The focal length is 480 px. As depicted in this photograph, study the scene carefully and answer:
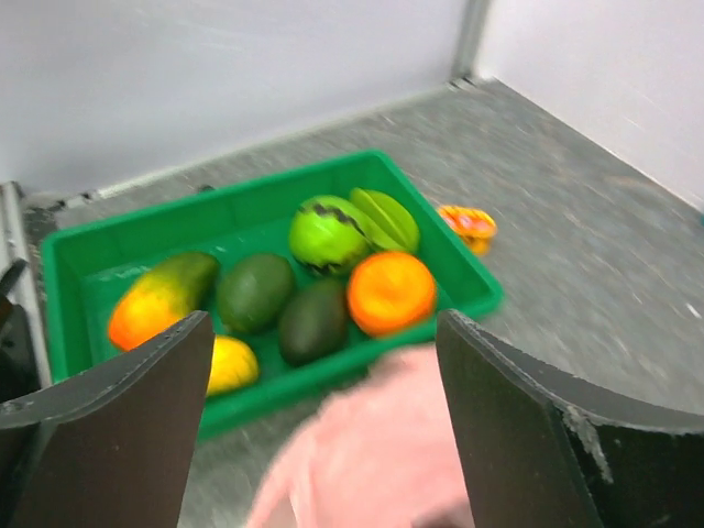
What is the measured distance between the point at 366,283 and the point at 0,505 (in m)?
0.38

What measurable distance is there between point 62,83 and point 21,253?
0.20 metres

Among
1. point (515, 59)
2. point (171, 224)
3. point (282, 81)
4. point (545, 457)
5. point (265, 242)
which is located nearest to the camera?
point (545, 457)

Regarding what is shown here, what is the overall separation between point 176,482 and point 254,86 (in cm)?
64.6

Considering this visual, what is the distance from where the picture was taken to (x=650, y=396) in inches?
17.13

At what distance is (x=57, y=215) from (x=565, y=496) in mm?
614

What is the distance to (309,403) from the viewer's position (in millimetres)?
409

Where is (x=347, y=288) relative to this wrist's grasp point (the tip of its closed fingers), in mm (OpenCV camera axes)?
(3, 6, 303)

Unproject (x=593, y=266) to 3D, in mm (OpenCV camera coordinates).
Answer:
(266, 3, 536)

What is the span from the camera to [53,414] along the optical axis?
6.9cm

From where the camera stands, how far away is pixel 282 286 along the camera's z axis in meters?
0.43

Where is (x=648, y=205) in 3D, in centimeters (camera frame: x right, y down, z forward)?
(37.1, -7.4, 61.1)

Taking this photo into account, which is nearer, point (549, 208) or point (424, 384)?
point (424, 384)

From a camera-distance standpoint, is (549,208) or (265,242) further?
(549,208)

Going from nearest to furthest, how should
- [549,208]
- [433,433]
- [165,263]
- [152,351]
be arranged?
[152,351], [433,433], [165,263], [549,208]

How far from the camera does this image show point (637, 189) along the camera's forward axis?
2.065 feet

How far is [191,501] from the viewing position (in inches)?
13.88

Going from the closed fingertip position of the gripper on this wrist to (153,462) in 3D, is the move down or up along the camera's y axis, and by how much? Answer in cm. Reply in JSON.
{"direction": "down", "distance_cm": 2.4}

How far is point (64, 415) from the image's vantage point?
6.8cm

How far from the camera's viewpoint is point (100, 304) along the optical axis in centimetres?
46.0

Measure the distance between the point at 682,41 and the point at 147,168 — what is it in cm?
69.3

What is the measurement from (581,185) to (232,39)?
49.2 cm

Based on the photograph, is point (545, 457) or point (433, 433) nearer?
point (545, 457)

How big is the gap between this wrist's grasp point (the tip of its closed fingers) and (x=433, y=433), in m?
0.14

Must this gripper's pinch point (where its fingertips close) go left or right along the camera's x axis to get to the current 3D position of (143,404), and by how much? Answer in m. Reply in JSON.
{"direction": "left", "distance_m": 0.033}

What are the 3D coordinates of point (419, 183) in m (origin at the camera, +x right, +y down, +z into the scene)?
(0.086, -0.104, 0.616)

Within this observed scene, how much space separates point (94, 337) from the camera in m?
0.43
